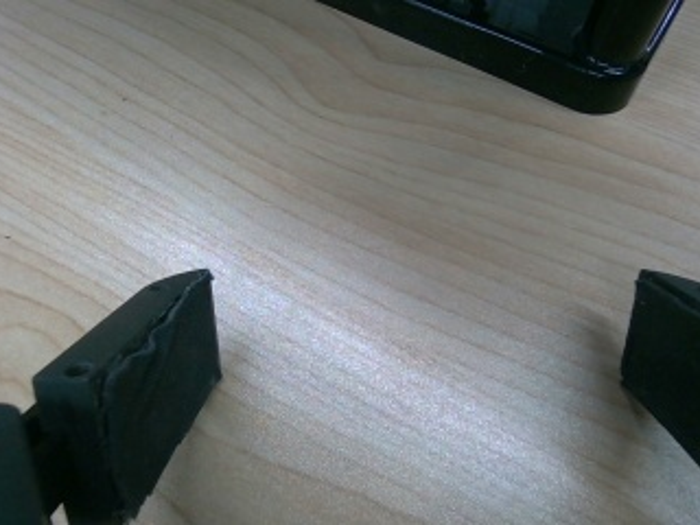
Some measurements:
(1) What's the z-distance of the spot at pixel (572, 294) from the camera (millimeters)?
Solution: 103 mm
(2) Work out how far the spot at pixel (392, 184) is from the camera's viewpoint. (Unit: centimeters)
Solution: 12.0 cm
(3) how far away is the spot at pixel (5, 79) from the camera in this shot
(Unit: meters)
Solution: 0.148 m
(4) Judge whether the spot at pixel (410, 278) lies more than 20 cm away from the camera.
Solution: no
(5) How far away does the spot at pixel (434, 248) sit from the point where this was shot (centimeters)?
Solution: 11.1 cm
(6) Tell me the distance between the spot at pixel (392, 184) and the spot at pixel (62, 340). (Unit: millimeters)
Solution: 83 mm
